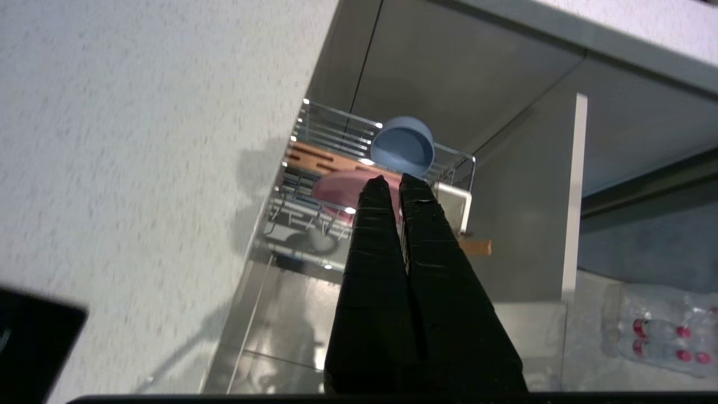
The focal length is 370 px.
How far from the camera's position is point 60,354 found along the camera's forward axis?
272 mm

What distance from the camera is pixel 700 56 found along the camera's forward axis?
467 mm

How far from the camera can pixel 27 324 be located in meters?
0.27

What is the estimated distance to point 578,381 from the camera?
3.752ft

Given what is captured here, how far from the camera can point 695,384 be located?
117.4 centimetres

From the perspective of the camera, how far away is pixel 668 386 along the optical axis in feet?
3.87

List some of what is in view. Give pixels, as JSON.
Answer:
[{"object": "plate", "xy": [336, 187]}, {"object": "rack", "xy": [336, 132]}]

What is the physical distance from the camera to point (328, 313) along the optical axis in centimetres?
104.5
